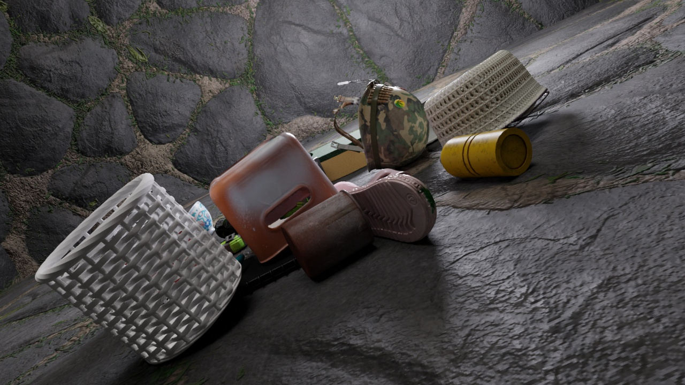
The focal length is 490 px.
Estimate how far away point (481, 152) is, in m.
0.739
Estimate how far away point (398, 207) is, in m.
0.662
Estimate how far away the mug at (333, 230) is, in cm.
71.5
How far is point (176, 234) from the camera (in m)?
0.910
